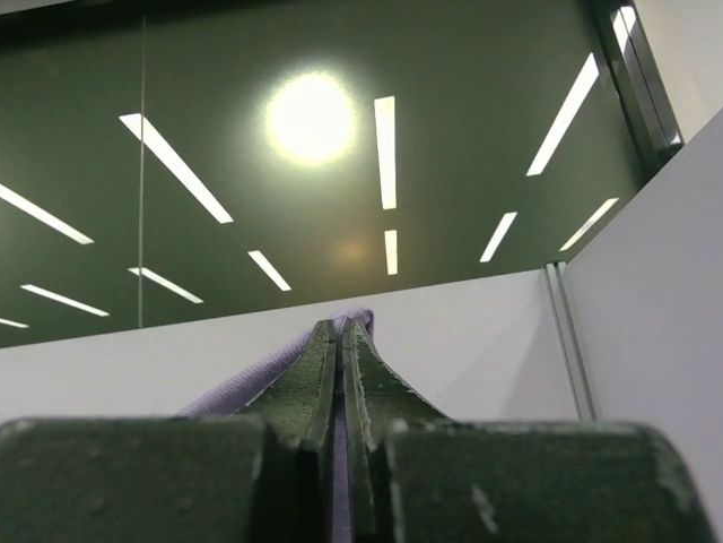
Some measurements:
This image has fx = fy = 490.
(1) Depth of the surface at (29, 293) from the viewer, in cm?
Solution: 174.1 cm
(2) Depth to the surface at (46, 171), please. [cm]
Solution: 145.8 cm
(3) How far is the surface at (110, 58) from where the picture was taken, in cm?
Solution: 149.0 cm
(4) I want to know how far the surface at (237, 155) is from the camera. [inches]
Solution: 60.3 in
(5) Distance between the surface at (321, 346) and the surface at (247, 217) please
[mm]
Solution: 1630 mm
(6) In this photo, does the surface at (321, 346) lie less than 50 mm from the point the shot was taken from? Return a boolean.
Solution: false
